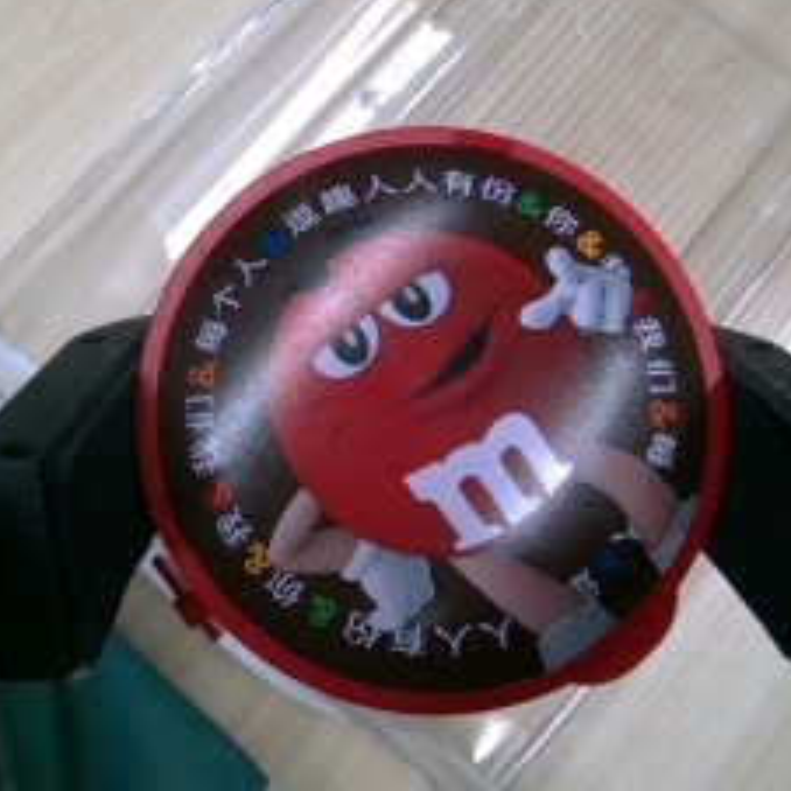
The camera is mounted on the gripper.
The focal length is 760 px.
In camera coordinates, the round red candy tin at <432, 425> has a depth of 84 millimetres.
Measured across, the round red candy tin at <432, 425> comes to 66 millimetres.
